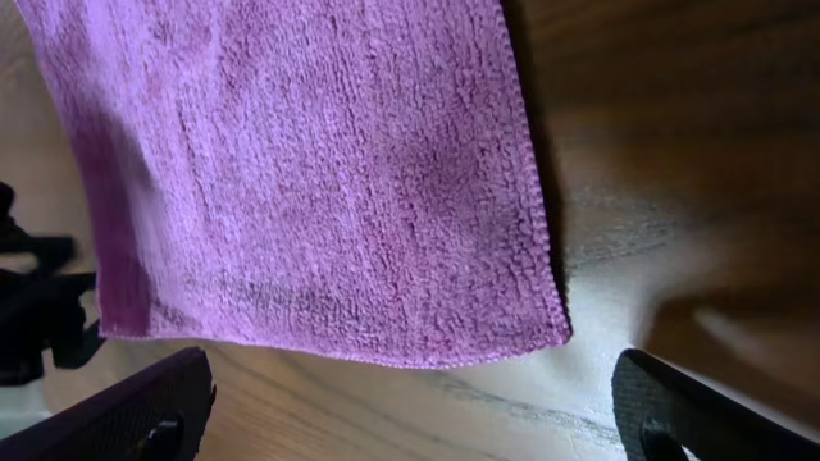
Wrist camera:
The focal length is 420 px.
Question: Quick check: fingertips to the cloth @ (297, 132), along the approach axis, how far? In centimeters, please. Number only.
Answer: 8.1

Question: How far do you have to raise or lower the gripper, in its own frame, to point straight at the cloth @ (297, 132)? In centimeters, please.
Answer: 4.0 up

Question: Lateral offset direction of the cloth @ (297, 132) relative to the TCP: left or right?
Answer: left

